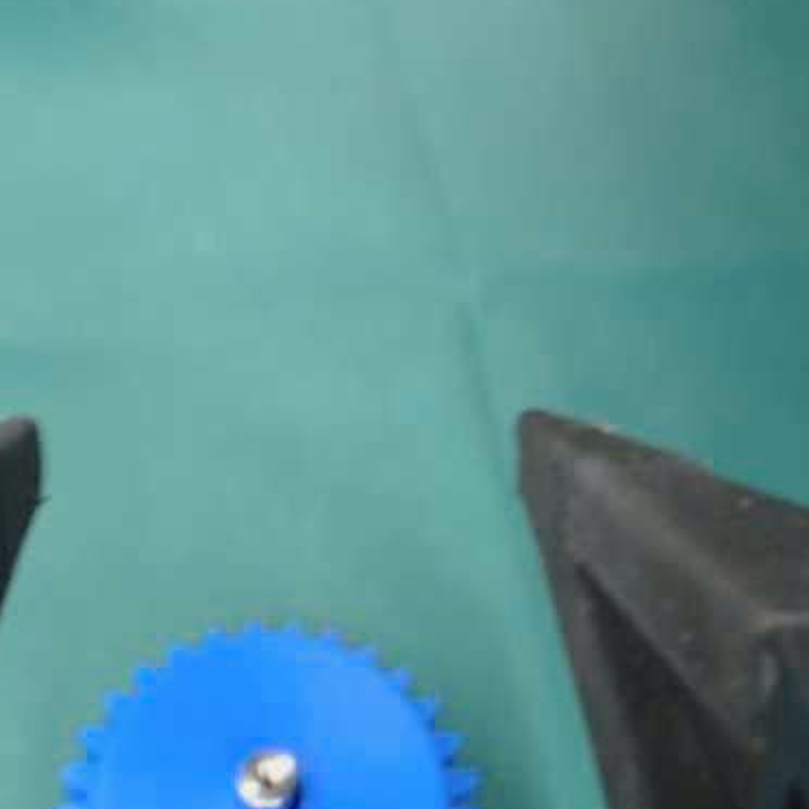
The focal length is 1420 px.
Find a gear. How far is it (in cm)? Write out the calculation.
Location: (275, 744)
Edges: (83, 744), (459, 741)
Apparent span = √((459 − 83)² + (744 − 741)²) = 376 px
Physical span ≈ 7.9 cm
Depth = focal length × physical span ÷ apparent span = 1420 × 7.9 ÷ 376 = 29.8 cm
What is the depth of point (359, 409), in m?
0.370
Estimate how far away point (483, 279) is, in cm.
39.2
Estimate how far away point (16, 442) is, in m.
0.146
